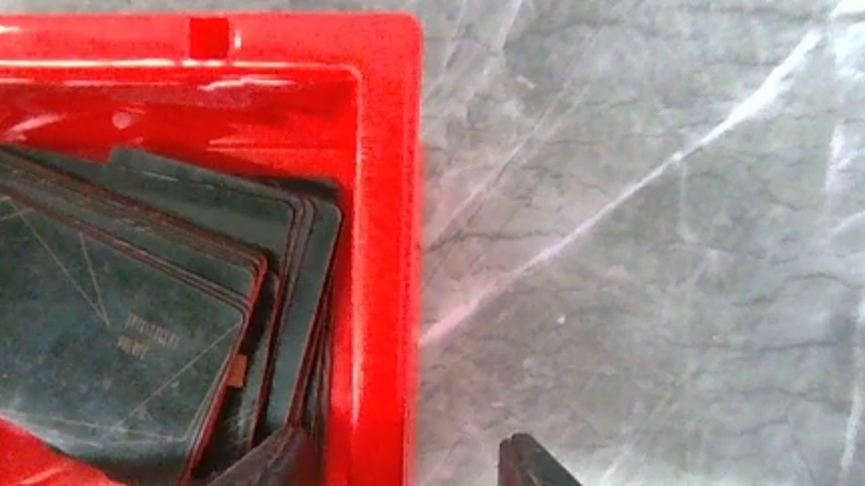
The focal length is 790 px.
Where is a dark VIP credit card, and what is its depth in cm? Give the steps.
Location: (47, 320)
Edges: (24, 427), (117, 238)
Size in pixels = sqrt((117 - 24)^2 + (427 - 238)^2) = 211 px
Actual size ≈ 5.5 cm
Depth = focal length * actual size / size in pixels = 790 * 5.5 / 211 = 20.6 cm
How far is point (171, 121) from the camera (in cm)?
20.3
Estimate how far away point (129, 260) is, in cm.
19.6
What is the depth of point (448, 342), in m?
0.21
